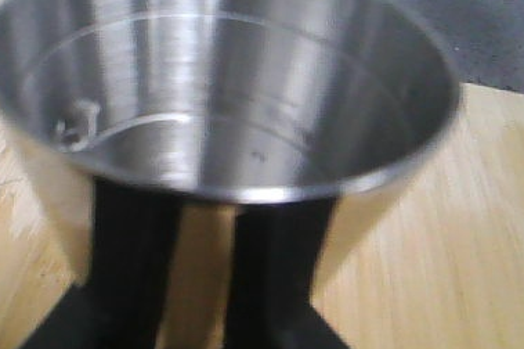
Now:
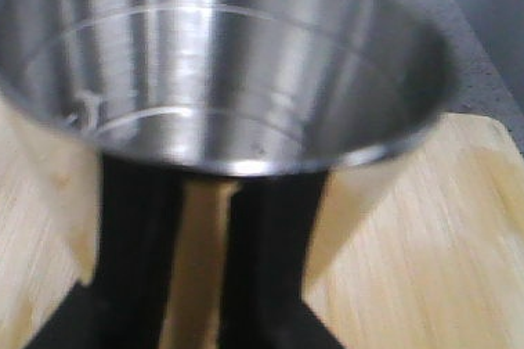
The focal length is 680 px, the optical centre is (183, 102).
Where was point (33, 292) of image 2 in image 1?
hidden
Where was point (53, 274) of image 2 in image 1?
hidden
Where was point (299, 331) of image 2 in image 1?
on the gripper
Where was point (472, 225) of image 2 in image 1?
[510, 197]
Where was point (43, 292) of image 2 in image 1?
hidden
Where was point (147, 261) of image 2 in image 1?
on the gripper
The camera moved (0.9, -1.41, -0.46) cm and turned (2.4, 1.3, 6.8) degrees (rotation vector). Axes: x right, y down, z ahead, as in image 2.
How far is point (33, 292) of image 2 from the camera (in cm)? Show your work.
In image 1: hidden, so can't triangulate
Depth: about 20.7 cm
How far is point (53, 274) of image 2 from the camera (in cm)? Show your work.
In image 1: hidden, so can't triangulate
Depth: about 21.4 cm
